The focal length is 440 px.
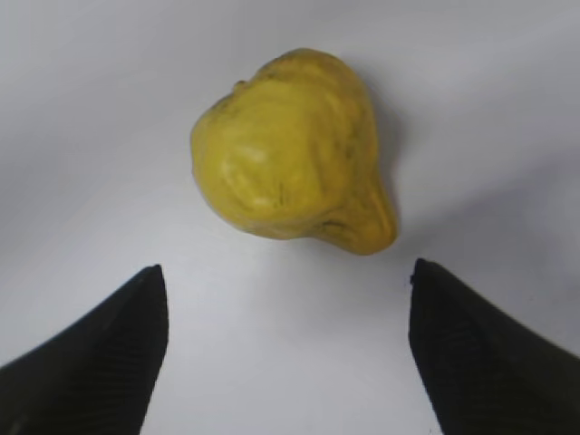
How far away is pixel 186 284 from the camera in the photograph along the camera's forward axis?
21.9 cm

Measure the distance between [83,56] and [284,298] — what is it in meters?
0.161

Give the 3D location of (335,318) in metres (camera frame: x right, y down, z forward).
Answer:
(0.021, 0.055, 0.209)

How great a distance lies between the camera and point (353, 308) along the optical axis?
0.209m

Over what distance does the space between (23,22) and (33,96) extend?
0.041 metres

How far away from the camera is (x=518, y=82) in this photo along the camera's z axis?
205 mm

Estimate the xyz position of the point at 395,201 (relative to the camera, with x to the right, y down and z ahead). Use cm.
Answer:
(4.9, 0.0, 21.0)

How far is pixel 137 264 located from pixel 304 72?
0.136 meters

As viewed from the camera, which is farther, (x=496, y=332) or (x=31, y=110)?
(x=31, y=110)

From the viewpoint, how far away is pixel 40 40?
0.234 metres

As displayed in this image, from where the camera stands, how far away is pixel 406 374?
0.204 metres

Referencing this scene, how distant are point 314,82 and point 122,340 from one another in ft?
0.297

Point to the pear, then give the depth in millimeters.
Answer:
(290,149), 131 millimeters

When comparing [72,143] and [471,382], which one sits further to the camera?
[72,143]

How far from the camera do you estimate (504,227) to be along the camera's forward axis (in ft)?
0.666

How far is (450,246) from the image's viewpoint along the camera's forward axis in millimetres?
205

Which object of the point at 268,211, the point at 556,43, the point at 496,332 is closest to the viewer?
the point at 496,332

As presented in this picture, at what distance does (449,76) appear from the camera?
0.209 m
